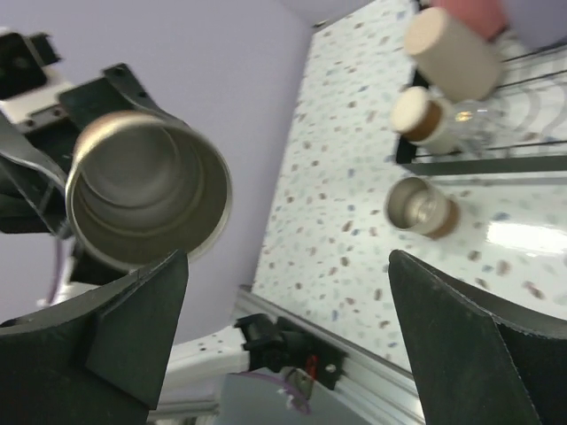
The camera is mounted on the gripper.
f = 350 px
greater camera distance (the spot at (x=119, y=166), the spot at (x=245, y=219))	the spot at (x=245, y=219)
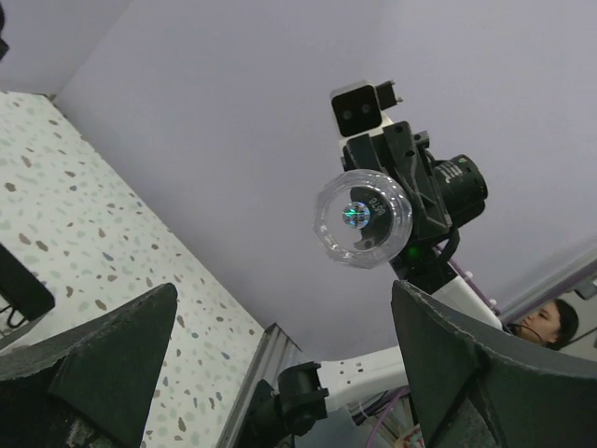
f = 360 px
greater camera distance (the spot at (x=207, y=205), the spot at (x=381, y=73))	the spot at (x=207, y=205)
